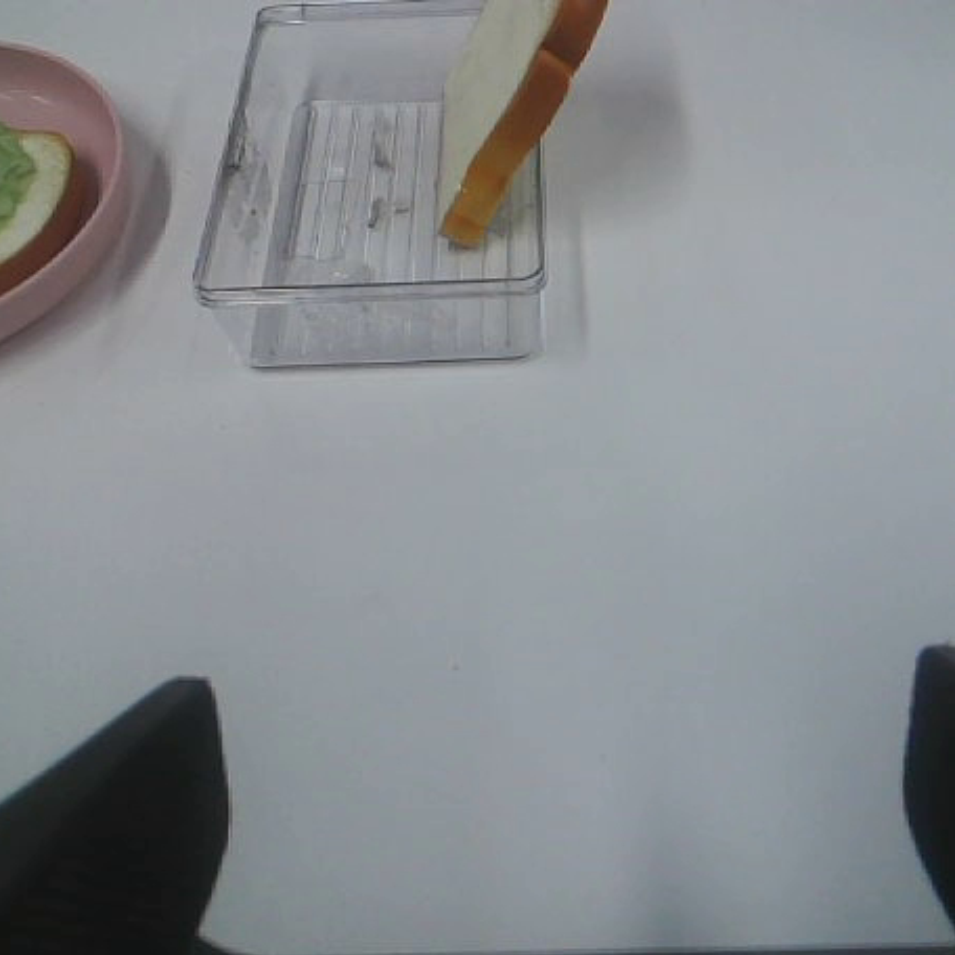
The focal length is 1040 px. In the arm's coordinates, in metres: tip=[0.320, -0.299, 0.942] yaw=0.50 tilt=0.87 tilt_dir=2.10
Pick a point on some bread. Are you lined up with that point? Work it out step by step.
Bread: at (51, 210)
Going straight down, the gripper lands at: (552, 926)
Gap right in the picture ~ -0.214 m
Gap up in the picture ~ 0.284 m
Picture right, in the arm's axes = (cos(yaw), sin(yaw)) = (cos(0.50), sin(0.50)) = (0.878, 0.479)
Picture up, in the arm's axes = (-sin(yaw), cos(yaw)) = (-0.479, 0.878)
Move = gap right * picture right + gap up * picture up = -0.214 * (0.878, 0.479) + 0.284 * (-0.479, 0.878) = (-0.324, 0.147) m
New position = tip + move = (0.320, -0.299) + (-0.324, 0.147) = (-0.004, -0.152) m
Length of the move = sqrt((-0.324)**2 + 0.147**2) = 0.356 m
Lined up (within 0.02 m)? 0.356 >= 0.02, so no
